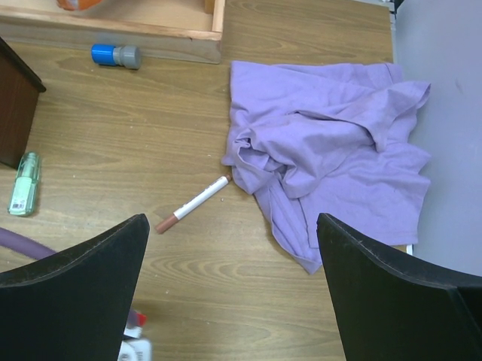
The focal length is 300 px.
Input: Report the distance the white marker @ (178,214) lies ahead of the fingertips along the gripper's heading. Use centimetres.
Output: 14.1 centimetres in the pointing direction.
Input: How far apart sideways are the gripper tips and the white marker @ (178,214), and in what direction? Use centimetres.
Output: About 8.0 centimetres to the left.
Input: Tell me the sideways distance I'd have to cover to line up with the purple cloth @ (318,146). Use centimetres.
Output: Something like 11.0 centimetres to the right.
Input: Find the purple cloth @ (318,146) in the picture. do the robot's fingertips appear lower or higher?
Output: The robot's fingertips are lower in the picture.
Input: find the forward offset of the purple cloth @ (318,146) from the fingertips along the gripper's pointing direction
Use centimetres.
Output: 21.3 centimetres.
